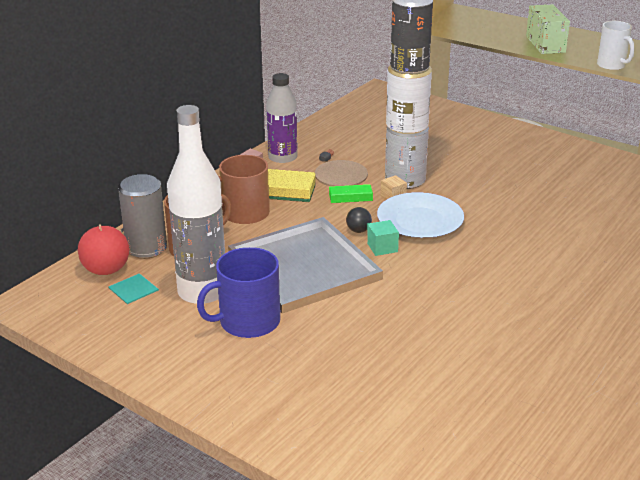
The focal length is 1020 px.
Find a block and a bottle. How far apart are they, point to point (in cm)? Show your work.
Block: pixel (350, 193), depth: about 176.6 cm
Bottle: pixel (194, 212), depth: about 144.1 cm
Gap across the image: about 23.4 cm
Depth gap = 176.6 - 144.1 = 32.5 cm
Straight-line distance = sqrt(gap across the image^2 + depth gap^2) = sqrt(23.4^2 + 32.5^2) = 40.0 cm
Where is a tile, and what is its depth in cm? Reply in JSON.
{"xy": [133, 288], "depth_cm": 155.6}
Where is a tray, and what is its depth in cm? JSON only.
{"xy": [314, 262], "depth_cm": 161.3}
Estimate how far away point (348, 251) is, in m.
1.639
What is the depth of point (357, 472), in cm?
123.4
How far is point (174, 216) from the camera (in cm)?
145.8
